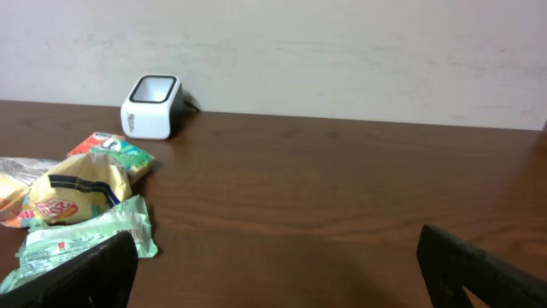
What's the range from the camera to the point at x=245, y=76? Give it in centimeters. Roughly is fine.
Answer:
Around 58 centimeters
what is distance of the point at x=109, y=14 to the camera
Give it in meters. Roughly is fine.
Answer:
Around 0.54 meters
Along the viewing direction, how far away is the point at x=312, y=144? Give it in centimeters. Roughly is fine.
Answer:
Around 51 centimeters
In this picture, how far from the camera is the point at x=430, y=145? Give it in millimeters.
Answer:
Around 518 millimeters
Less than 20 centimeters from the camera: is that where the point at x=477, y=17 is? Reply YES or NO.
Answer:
NO
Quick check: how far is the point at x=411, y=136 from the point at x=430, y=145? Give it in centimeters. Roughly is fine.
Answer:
Around 4 centimeters
